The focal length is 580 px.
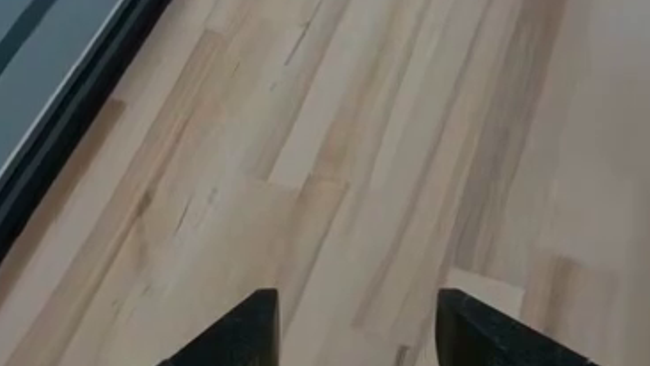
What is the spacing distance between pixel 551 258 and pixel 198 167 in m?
0.217

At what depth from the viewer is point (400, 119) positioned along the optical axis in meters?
0.371

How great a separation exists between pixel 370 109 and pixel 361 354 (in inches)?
6.24

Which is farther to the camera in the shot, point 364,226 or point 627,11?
point 627,11

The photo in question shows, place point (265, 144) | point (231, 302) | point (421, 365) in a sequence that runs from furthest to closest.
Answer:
1. point (265, 144)
2. point (231, 302)
3. point (421, 365)

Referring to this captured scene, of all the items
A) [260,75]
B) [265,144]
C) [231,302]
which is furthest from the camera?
[260,75]

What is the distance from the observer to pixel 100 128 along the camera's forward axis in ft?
1.270

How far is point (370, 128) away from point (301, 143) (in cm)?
4.5

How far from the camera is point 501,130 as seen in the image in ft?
1.185

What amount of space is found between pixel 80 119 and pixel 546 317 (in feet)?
1.031

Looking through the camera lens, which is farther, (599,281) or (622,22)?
(622,22)

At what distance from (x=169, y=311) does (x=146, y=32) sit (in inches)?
8.51

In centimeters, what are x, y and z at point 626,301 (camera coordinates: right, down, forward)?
(16.0, 6.3, 30.3)

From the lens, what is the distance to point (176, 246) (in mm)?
339

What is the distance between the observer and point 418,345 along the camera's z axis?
300mm

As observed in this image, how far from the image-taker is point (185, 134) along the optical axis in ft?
1.243

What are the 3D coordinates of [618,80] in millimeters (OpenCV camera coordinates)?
(187, -65, 373)

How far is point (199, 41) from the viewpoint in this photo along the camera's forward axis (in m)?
0.418

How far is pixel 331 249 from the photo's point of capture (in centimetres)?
33.1

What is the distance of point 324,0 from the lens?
1.405 ft

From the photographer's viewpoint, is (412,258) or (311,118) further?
(311,118)

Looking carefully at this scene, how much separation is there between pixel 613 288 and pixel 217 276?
0.218 metres

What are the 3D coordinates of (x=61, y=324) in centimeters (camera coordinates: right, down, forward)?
(-15.1, 8.1, 32.0)
